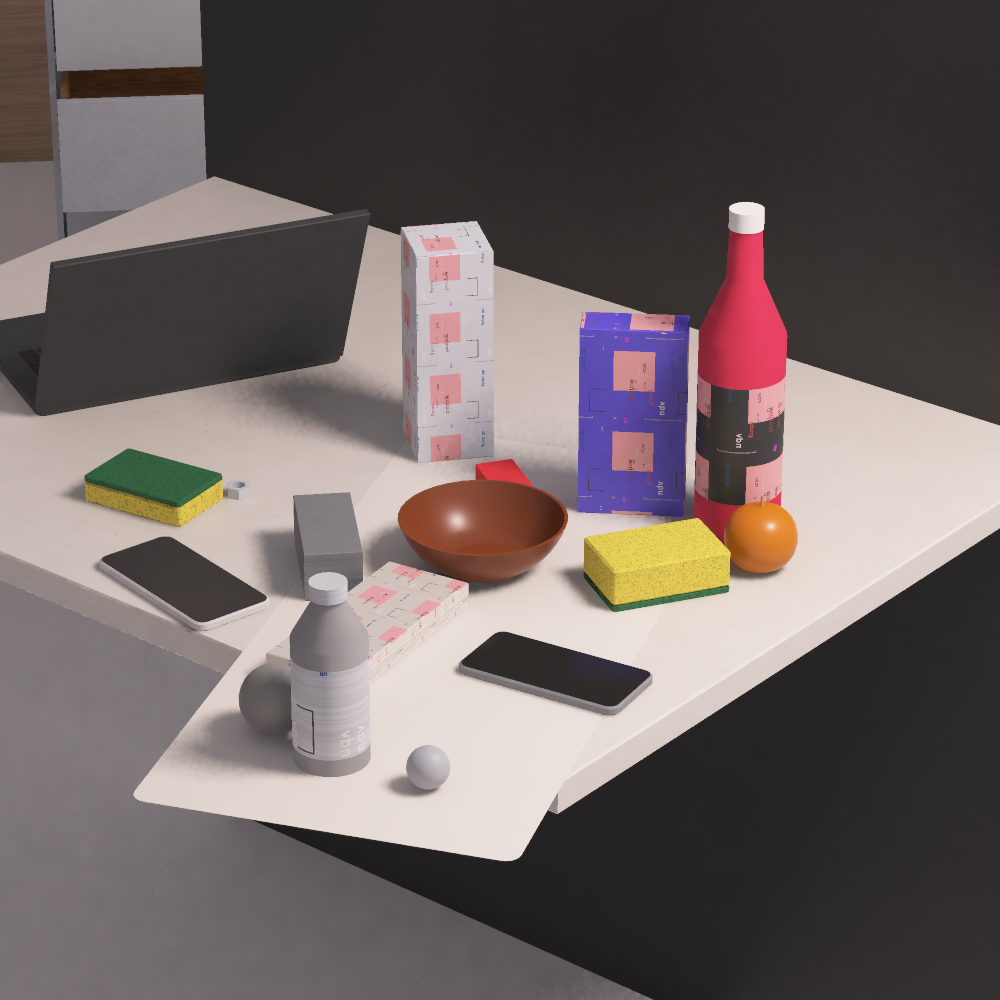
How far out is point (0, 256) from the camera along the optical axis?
5919mm

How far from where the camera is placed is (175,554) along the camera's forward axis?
321.6 centimetres

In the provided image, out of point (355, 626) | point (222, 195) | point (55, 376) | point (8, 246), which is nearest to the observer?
point (355, 626)

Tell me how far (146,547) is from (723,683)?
53.4 centimetres

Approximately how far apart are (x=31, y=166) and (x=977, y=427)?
3103 mm

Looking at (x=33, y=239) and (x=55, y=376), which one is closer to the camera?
(x=55, y=376)

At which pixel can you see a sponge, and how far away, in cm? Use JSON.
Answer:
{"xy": [153, 487], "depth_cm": 329.4}

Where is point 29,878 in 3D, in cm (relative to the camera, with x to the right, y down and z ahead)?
(-53.8, 43.3, 426.5)

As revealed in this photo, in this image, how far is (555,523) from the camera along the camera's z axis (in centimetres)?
321.6

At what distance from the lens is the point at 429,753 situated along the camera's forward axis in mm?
2862

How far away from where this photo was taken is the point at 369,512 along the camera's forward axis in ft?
10.85

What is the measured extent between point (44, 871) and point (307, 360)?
95.8 centimetres

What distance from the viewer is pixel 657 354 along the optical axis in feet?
10.60

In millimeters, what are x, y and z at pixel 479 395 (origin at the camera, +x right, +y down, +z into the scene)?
(-19, -95, 3379)

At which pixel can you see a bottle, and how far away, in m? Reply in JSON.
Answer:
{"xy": [740, 383], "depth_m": 3.178}

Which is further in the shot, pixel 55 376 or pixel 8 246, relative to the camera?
pixel 8 246

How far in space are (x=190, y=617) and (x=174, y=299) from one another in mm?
432

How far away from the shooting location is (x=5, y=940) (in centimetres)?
414.9

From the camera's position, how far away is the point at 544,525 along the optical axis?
10.598 feet
